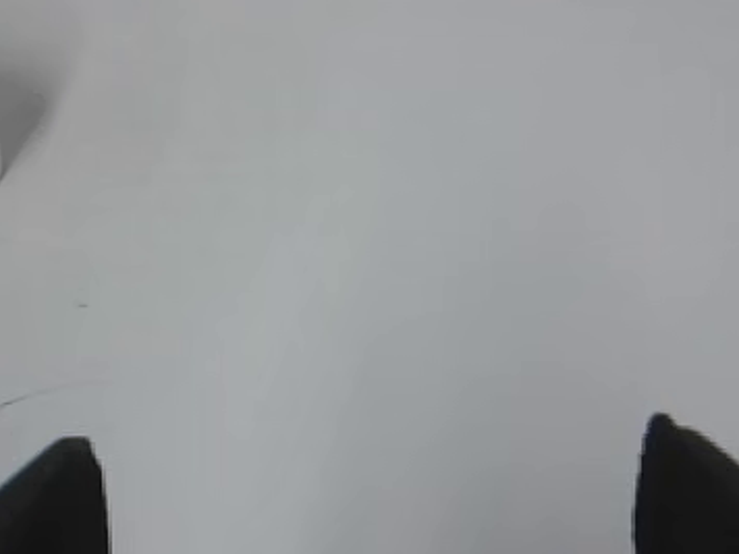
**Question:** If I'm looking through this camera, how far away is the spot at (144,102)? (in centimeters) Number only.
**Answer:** 45.9

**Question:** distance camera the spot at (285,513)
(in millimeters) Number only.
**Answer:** 343

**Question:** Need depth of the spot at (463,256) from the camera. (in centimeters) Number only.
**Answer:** 41.1

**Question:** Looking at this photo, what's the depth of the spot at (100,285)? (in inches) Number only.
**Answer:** 15.7

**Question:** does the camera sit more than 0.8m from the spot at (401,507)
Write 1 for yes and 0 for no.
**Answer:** 0

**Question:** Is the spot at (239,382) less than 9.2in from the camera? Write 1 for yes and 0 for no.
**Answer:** 0

